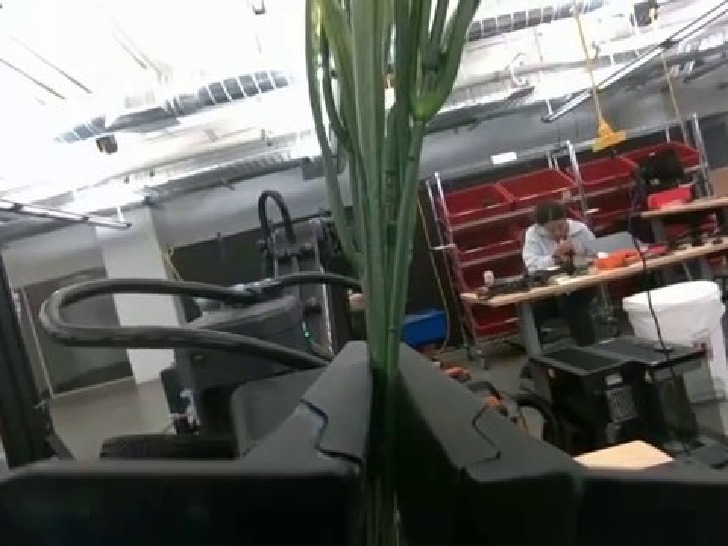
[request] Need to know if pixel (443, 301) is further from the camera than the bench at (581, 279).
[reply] Yes
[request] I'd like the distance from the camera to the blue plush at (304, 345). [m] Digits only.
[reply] Not visible
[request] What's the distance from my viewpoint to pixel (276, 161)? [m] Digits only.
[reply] 4.64
